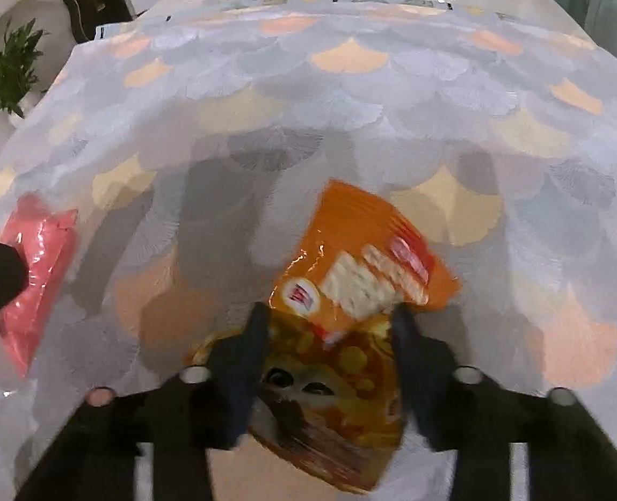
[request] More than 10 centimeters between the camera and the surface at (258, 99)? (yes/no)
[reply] yes
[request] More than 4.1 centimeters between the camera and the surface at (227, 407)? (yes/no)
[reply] yes
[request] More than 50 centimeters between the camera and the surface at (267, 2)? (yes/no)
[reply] no
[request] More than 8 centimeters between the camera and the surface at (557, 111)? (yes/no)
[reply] yes
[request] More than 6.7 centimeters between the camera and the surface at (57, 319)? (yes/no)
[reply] yes
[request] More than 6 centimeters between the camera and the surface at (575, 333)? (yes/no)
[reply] yes
